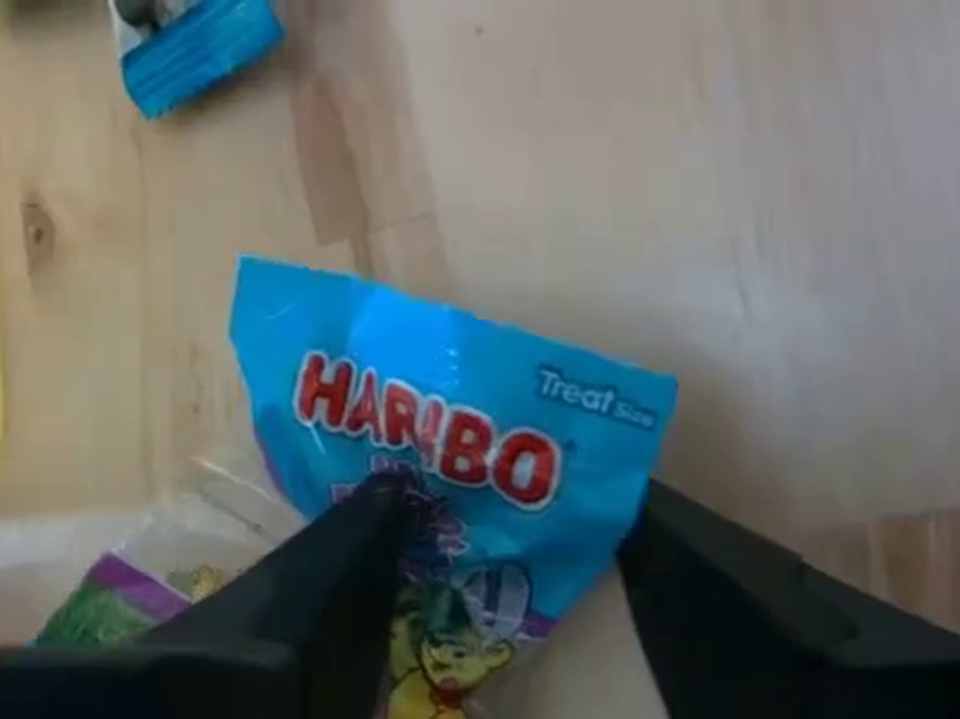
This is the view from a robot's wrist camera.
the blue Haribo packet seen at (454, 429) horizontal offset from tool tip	Left 0.9 cm.
